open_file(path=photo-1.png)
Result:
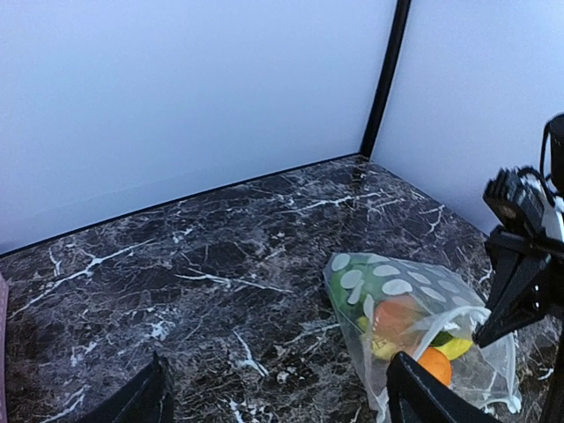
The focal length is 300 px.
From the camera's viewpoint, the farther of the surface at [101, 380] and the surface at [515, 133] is the surface at [515, 133].
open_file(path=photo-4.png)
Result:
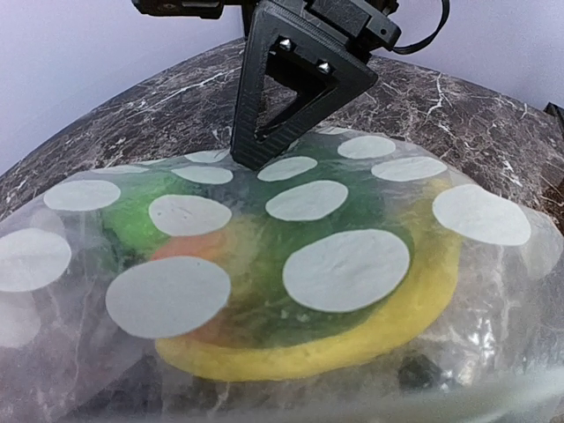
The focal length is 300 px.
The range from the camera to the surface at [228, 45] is 0.607 m.
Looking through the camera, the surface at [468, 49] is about 0.444 m away.
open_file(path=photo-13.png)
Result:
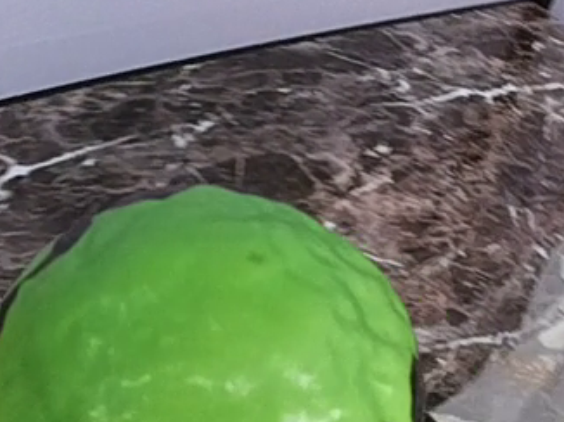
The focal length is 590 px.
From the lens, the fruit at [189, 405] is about 0.070 m away.
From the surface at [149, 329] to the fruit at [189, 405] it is 0.011 m.
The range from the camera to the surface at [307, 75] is 0.576 m.
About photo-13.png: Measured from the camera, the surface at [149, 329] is 0.073 m away.
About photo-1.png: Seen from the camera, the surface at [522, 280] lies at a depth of 0.174 m.
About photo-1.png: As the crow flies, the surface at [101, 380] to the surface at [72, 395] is 0.041 m.
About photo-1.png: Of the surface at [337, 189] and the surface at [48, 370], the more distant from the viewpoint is the surface at [337, 189].
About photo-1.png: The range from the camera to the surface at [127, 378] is 0.277 m.
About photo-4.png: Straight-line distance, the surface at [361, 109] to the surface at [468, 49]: 0.342 m.
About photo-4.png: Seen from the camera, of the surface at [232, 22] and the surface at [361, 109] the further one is the surface at [232, 22].
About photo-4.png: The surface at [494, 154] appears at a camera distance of 0.280 m.
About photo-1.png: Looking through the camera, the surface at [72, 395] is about 0.241 m away.
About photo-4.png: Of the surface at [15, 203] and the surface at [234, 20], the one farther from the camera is the surface at [234, 20].
